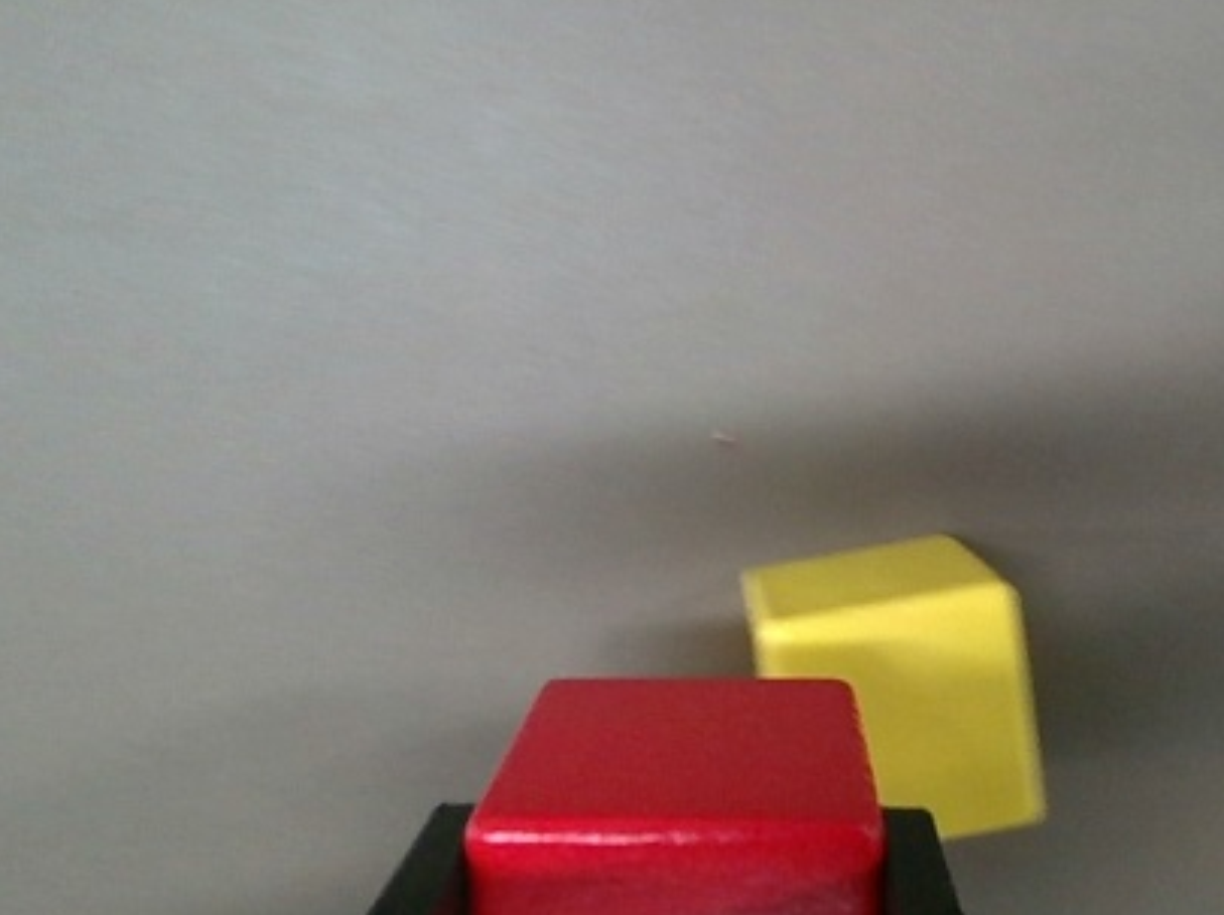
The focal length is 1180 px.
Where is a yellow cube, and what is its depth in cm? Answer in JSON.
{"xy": [914, 623], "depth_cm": 23.3}
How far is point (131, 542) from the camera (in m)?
0.260
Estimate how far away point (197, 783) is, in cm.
26.6
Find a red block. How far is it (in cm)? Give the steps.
Location: (672, 834)
Edges: (472, 908), (880, 908)
Size in pixels = 880 - 472 = 408 px
True size ≈ 4.8 cm
Depth = focal length * true size / size in pixels = 1180 * 4.8 / 408 = 13.9 cm
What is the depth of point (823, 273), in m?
0.265
